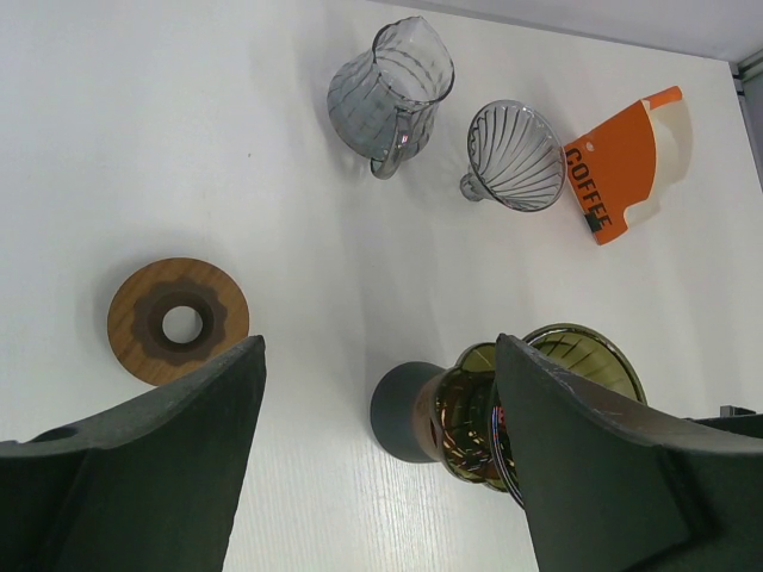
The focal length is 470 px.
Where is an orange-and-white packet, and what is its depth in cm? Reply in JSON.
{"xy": [624, 163], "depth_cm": 48.4}
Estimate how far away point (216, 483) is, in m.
0.105
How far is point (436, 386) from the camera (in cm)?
31.7
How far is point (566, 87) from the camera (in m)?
0.586
